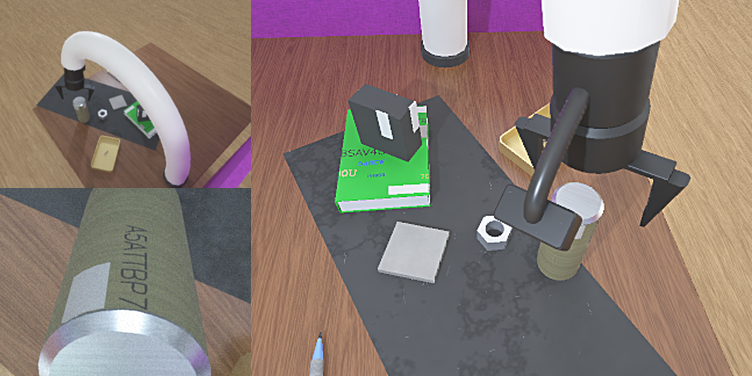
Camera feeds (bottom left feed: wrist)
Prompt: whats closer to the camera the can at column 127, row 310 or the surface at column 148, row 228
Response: That would be the can at column 127, row 310.

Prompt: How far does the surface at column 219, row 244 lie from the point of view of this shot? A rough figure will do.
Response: The surface at column 219, row 244 sits about 24 centimetres away.

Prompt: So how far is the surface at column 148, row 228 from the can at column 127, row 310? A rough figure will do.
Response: I'd say 5 centimetres.

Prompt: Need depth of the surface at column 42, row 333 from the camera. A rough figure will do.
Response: It's about 29 centimetres away.

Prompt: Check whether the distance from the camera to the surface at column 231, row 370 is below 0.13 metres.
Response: no

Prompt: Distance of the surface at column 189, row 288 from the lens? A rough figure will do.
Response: Around 14 centimetres.

